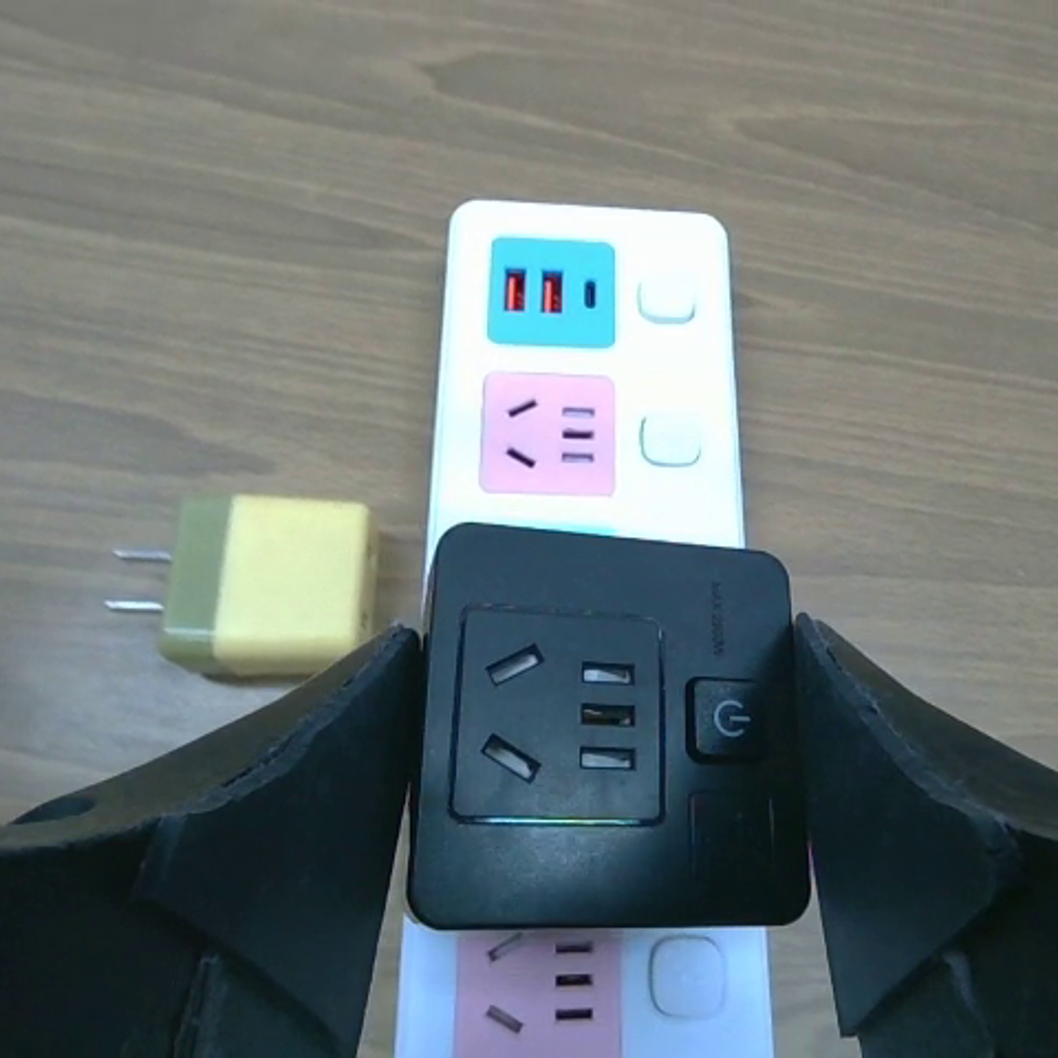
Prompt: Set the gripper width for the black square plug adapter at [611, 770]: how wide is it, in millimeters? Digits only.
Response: 56

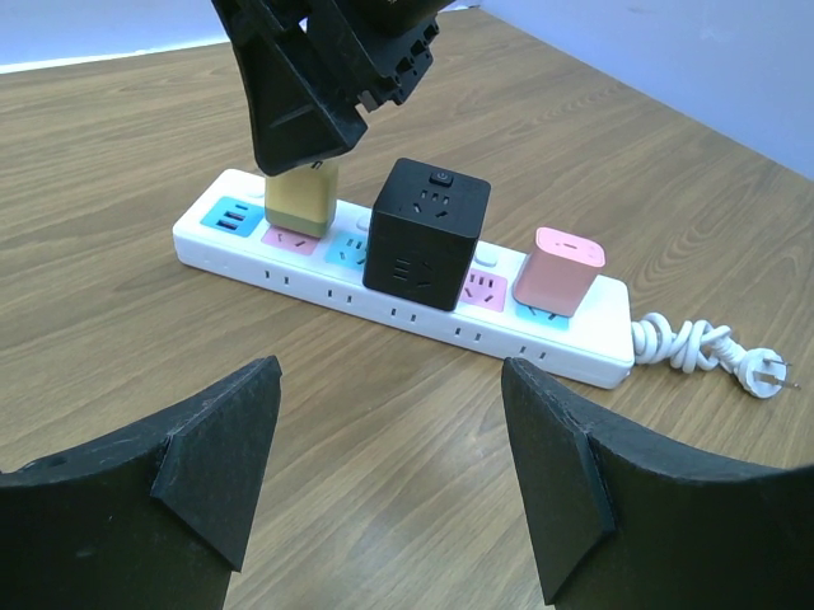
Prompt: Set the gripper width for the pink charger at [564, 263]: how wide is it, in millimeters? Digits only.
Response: 41

